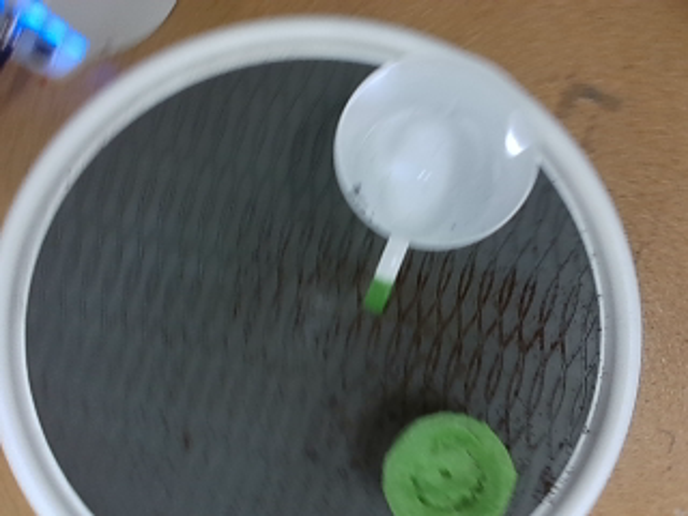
Question: What's the range from the camera to the point at x=5, y=317 in centimeters?
Answer: roughly 31.1 cm

Question: What's the range from the camera to the point at x=196, y=291 in centimeters?
Answer: roughly 31.7 cm

Question: What's the range from the camera to the point at x=648, y=104 in centimeters?
Answer: roughly 49.6 cm

Question: What's the range from the camera to the point at x=439, y=261 in centimeters?
Answer: roughly 31.6 cm

Question: What's the range from the camera to the point at x=13, y=130 in centimeters?
Answer: roughly 50.1 cm

